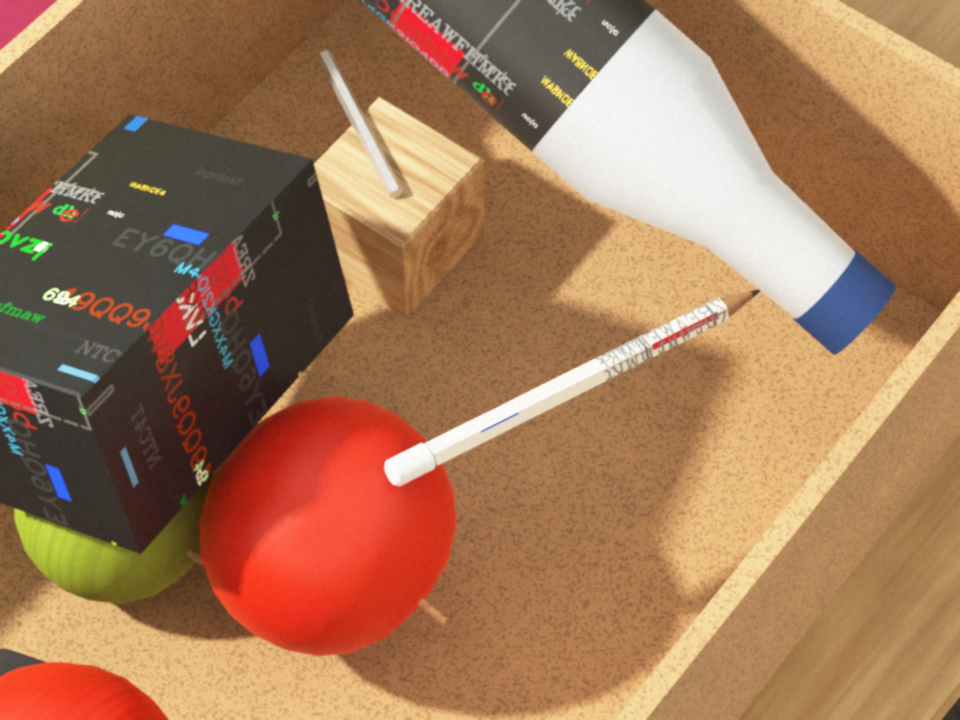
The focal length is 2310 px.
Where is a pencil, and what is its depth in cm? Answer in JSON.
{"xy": [561, 389], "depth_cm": 71.4}
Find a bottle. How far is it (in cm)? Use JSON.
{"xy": [646, 139], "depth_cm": 71.2}
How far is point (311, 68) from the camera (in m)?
0.892
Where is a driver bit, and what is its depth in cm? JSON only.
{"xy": [360, 124], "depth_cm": 81.4}
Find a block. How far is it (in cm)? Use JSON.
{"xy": [410, 223], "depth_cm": 79.7}
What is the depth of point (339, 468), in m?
0.696
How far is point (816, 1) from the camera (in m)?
0.758
